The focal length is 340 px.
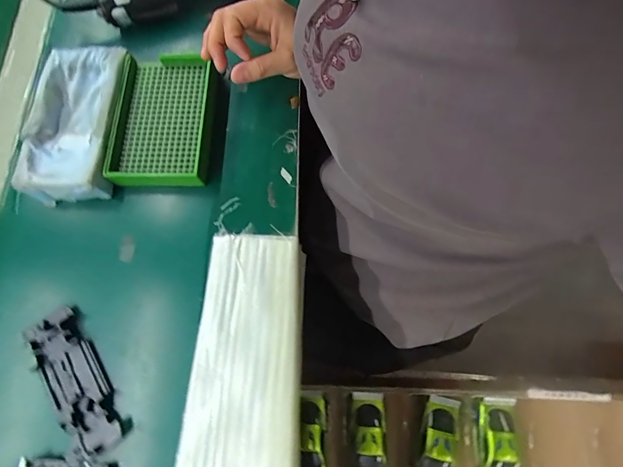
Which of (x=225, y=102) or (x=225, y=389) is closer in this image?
(x=225, y=389)

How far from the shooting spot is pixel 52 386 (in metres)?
0.289

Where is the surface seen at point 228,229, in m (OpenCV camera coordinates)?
(-0.078, -0.004, 0.322)

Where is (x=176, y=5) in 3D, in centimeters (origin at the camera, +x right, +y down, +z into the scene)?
(-14.6, -24.7, 37.0)

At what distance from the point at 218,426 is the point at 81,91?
34.7 cm

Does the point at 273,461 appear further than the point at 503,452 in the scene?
No

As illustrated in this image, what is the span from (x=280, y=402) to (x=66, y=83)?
0.374 metres

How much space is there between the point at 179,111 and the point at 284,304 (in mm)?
220

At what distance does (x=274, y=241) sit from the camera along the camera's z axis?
0.318m

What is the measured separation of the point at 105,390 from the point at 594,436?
1.889ft

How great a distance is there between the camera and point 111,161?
1.069 feet

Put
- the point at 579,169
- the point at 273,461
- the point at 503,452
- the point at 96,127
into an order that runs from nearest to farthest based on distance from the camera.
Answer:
the point at 579,169 → the point at 273,461 → the point at 96,127 → the point at 503,452

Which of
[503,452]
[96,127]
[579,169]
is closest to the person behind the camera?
[579,169]

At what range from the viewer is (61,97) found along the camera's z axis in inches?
13.57

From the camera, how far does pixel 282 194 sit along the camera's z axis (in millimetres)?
331

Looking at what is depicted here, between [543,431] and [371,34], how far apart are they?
530 mm

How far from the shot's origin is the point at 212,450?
0.271 meters

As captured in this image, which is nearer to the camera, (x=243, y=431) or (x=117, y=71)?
(x=243, y=431)

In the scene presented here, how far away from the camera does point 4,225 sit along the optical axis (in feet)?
1.075

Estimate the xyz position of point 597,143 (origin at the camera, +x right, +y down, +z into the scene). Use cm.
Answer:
(10.9, -3.4, 13.1)

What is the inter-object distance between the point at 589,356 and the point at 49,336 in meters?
0.962

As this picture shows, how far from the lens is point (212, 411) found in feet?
0.915

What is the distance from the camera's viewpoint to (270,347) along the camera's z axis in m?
0.291
